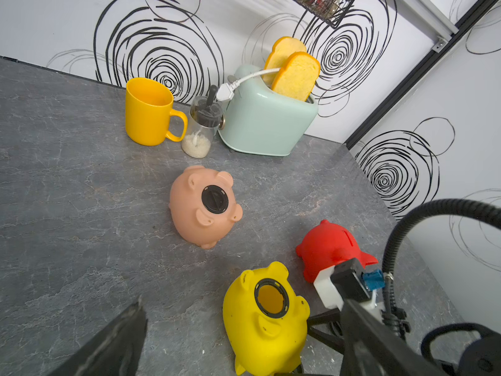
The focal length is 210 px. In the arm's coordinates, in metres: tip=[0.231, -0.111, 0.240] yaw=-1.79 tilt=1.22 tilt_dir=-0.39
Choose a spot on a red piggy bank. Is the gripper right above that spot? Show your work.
Red piggy bank: pixel (328, 247)
Going straight down, the gripper lands at: (161, 356)
Error right in the image ~ 0.236 m
Error up in the image ~ 0.146 m
Image right, in the arm's axes = (cos(yaw), sin(yaw)) = (cos(-1.79), sin(-1.79)) = (-0.217, -0.976)
Image up, in the arm's axes = (-sin(yaw), cos(yaw)) = (0.976, -0.217)
Move = error right * image right + error up * image up = 0.236 * (-0.217, -0.976) + 0.146 * (0.976, -0.217) = (0.091, -0.262) m
Target = tip + move = (0.231, -0.111) + (0.091, -0.262) = (0.322, -0.373) m
Distance to move = sqrt(0.091**2 + (-0.262)**2) = 0.277 m
Lined up (within 0.02 m)? 0.277 >= 0.02, so no
